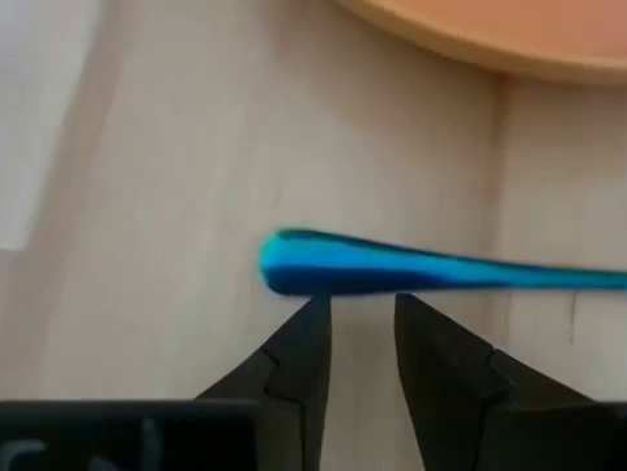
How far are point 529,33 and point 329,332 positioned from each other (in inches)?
3.88

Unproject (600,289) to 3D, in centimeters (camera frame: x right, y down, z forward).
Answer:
(7.3, 1.4, 10.5)

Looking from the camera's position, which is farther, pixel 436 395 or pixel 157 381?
pixel 157 381

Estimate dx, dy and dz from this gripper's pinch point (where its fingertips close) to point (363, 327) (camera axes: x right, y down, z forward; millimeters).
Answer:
(-1, 4, 1)

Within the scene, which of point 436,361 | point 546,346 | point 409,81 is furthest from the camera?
point 409,81

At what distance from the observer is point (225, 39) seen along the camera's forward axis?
0.440ft

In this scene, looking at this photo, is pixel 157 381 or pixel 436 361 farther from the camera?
pixel 157 381

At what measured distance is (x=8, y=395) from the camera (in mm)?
116

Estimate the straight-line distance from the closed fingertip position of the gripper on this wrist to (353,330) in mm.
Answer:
6

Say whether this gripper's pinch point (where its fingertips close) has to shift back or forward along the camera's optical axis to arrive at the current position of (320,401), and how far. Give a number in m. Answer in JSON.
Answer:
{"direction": "back", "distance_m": 0.029}

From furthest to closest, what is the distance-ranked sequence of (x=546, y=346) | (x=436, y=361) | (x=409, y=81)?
1. (x=409, y=81)
2. (x=546, y=346)
3. (x=436, y=361)

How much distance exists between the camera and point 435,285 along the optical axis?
109 millimetres

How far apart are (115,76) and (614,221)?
151 mm

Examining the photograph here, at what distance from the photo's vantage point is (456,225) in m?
0.11

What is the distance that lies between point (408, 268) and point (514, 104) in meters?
0.06

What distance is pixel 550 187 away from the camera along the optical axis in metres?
0.11

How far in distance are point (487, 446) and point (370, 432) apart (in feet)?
0.16

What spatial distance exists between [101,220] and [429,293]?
95 mm

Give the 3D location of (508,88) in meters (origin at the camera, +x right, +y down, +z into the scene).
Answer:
(0.056, -0.042, 0.120)

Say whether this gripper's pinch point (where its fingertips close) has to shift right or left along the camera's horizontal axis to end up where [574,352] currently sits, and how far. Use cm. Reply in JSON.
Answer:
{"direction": "right", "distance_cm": 5.1}

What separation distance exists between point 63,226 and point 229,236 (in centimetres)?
5.0

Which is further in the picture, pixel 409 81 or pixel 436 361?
pixel 409 81

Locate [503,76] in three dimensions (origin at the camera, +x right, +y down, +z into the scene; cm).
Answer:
(5.5, -4.6, 12.1)

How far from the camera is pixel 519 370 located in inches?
2.62

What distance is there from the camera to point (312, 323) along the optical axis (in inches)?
3.39

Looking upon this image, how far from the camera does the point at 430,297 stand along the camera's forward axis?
0.11 metres

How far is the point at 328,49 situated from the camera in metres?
0.13
